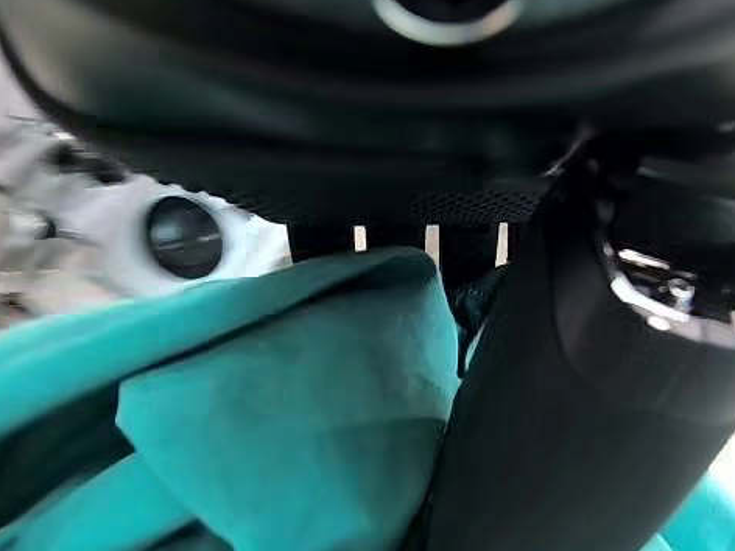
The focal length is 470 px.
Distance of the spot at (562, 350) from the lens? approximately 5.9 cm
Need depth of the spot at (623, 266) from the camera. approximately 6.0 cm
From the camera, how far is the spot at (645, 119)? approximately 5.4 cm
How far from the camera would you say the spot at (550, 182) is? approximately 7.0 cm
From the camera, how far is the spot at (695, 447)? approximately 5.7 cm
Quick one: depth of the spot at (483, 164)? approximately 6.5 cm
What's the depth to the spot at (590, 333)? approximately 5.7 cm
